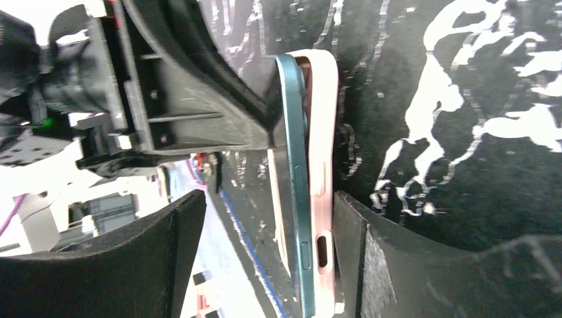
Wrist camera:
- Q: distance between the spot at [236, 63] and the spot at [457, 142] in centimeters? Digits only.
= 20.3
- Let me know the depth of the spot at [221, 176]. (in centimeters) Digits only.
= 38.4
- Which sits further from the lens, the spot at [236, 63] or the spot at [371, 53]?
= spot at [236, 63]
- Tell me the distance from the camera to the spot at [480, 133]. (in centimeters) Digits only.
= 9.2
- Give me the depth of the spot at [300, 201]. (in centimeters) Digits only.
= 13.2
